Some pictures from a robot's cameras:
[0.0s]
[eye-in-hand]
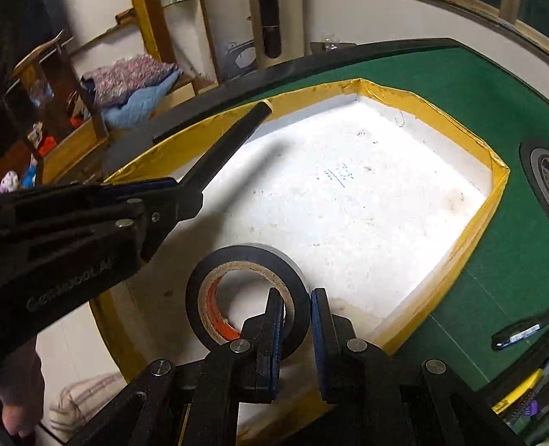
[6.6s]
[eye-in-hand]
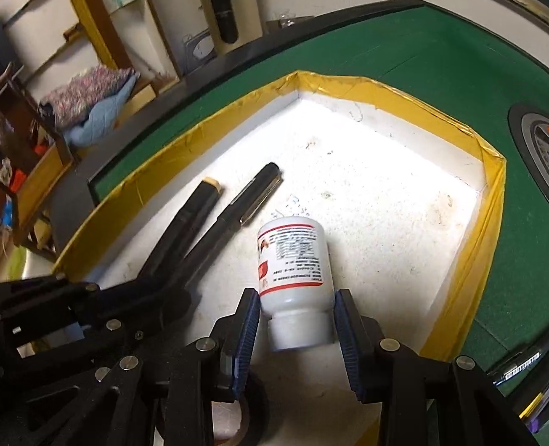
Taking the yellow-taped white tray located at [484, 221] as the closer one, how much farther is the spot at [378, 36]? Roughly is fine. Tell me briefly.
That's about 0.17m.

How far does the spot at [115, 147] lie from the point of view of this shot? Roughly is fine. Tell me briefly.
0.23m, roughly.

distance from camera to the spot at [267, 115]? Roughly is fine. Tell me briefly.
I'd say 0.19m.

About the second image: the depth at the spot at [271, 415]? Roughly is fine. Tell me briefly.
About 0.10m.

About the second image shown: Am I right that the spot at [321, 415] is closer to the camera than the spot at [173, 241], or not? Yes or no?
Yes

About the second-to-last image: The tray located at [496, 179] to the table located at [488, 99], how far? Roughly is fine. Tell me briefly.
Close to 0.28m.

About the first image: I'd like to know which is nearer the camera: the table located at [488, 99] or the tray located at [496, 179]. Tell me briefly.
The tray, by the look of it.

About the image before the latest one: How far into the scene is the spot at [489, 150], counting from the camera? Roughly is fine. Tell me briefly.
It's about 0.15m away.

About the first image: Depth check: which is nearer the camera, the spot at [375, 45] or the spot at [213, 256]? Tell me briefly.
Closer: the spot at [213, 256]

